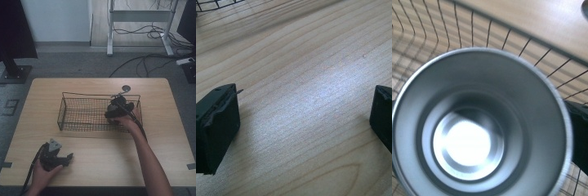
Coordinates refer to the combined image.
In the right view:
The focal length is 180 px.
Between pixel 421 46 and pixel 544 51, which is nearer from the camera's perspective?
pixel 421 46

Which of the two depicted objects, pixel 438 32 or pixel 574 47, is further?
pixel 574 47

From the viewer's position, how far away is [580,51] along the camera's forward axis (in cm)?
21.1

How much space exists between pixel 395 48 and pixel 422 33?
3.3 centimetres

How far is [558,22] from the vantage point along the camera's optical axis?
0.22m

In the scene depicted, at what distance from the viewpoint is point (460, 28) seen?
0.20 metres

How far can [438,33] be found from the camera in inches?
7.42

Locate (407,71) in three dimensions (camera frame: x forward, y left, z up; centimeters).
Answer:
(16.9, 8.3, 2.7)

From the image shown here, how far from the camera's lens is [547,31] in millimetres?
213

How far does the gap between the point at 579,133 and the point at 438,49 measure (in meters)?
0.15

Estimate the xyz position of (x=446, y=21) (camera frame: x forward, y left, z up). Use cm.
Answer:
(19.5, 4.9, 8.7)

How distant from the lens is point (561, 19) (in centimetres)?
22.3

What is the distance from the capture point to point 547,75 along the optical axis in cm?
19.3

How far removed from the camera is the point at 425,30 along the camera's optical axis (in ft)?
0.61

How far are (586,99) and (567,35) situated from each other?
0.08m

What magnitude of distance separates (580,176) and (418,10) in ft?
0.76

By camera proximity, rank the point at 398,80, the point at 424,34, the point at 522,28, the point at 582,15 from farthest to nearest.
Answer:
the point at 582,15
the point at 522,28
the point at 424,34
the point at 398,80
